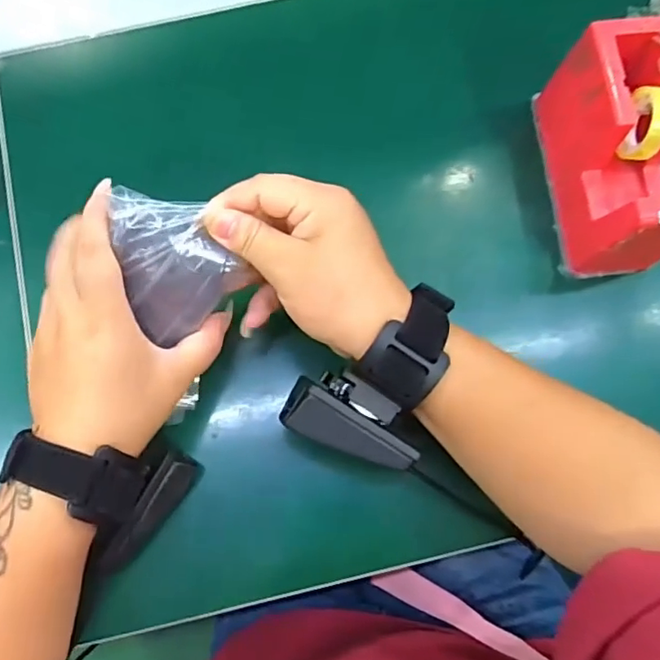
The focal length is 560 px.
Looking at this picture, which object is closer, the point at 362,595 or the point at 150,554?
the point at 150,554

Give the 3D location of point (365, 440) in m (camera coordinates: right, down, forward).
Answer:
(0.017, 0.056, 0.287)

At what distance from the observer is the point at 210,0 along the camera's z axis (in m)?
0.42

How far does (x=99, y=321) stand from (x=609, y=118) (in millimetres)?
296

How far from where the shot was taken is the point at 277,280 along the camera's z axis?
0.881ft

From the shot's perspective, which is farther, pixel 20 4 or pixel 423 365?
pixel 20 4

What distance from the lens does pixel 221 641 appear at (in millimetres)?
480

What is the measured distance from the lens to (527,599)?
436 millimetres

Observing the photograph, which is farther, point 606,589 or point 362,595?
point 362,595

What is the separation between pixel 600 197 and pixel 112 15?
36.8cm

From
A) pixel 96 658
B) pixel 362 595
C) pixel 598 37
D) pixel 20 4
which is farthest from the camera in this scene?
pixel 96 658

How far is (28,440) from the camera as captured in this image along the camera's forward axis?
0.836 feet

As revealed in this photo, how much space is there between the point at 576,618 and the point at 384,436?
0.393 ft

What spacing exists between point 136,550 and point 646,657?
0.24 meters

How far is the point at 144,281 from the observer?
27.2cm

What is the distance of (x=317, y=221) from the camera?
26.0 centimetres

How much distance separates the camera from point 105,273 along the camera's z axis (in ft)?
0.85

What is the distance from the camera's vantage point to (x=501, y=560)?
1.489 feet

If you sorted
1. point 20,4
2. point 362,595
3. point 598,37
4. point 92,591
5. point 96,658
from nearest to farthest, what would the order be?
1. point 92,591
2. point 598,37
3. point 20,4
4. point 362,595
5. point 96,658

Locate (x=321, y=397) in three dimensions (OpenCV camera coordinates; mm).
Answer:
(-5, 33, 276)

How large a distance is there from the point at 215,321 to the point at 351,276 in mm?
88

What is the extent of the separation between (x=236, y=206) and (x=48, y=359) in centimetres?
11.9

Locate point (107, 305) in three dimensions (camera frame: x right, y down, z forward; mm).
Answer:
(-107, -12, 259)
